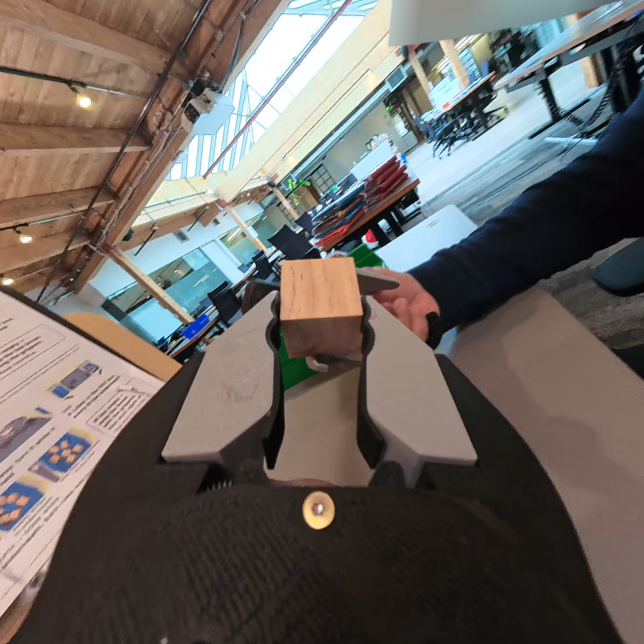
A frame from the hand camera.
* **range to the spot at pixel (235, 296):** 3397 millimeters
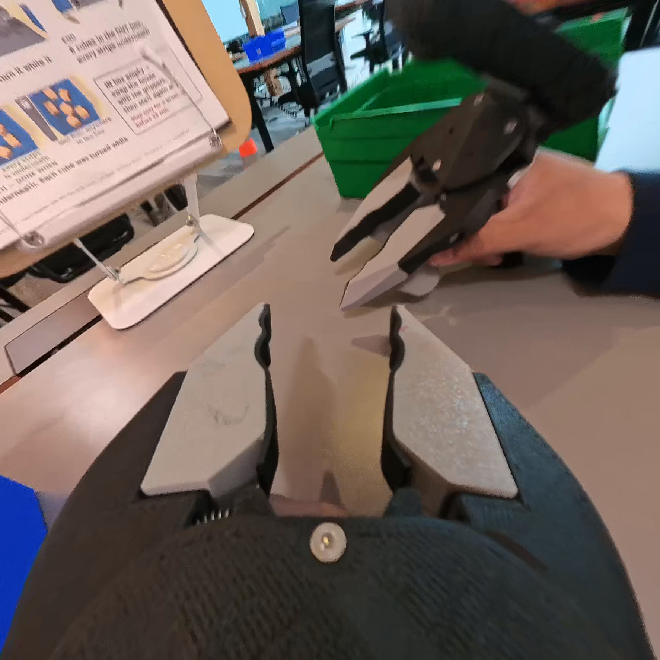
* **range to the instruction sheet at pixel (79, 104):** 267 millimeters
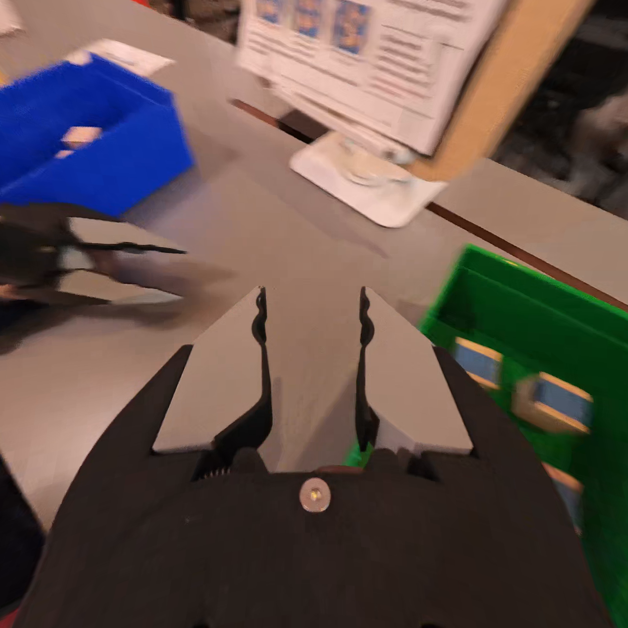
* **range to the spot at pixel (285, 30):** 296 millimeters
